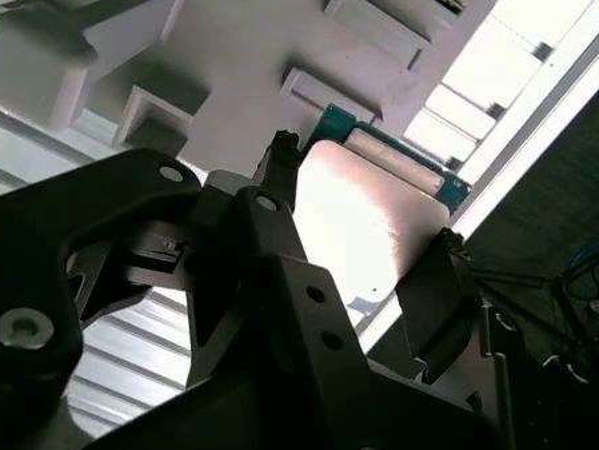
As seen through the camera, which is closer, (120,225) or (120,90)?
(120,225)

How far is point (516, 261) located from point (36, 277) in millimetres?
1388

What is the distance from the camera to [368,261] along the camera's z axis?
0.149m

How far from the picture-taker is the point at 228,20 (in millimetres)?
288

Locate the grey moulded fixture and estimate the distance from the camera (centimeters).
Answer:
(230, 7), 28.4 centimeters

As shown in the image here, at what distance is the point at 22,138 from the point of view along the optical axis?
340 millimetres

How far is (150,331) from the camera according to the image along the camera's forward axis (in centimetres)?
41.7

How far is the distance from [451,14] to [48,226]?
23.0 cm

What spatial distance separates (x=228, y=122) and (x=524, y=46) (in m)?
0.172

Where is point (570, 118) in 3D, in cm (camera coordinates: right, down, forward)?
(15.8, -6.2, 30.3)

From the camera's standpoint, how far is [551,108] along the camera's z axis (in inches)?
11.90

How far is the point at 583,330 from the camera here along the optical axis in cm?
104.4

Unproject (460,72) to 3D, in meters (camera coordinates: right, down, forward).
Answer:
(0.091, -0.085, 0.296)

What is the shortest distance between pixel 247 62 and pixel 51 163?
0.149 m

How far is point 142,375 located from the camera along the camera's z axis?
0.442 metres

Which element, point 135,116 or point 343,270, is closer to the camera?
point 343,270

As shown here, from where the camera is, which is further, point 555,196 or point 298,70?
point 555,196

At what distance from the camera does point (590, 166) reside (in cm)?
118.0

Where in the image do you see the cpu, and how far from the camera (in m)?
(368, 222), 0.142 m
